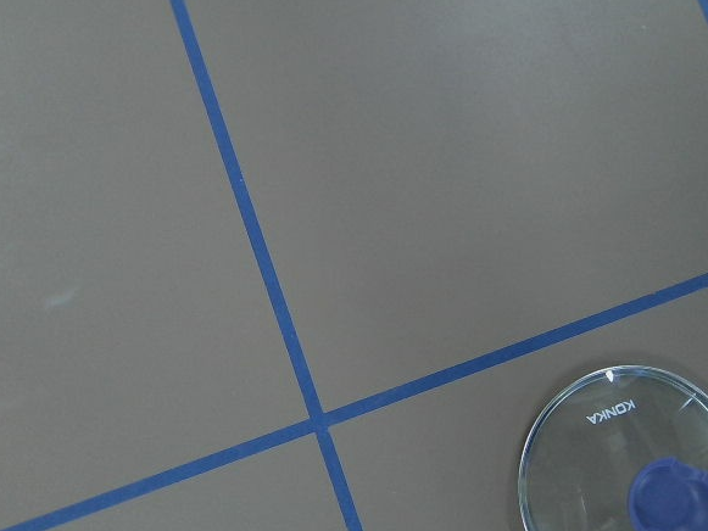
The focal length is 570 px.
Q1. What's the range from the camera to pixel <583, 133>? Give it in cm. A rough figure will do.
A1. The distance from the camera to pixel <583, 133> comes out to 44 cm.

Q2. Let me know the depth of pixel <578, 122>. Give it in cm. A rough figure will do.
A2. In camera coordinates, pixel <578, 122> has a depth of 44 cm.

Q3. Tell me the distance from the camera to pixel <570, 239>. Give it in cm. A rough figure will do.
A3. Seen from the camera, pixel <570, 239> lies at a depth of 43 cm.

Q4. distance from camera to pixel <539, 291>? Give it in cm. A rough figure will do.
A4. Pixel <539, 291> has a depth from the camera of 42 cm.

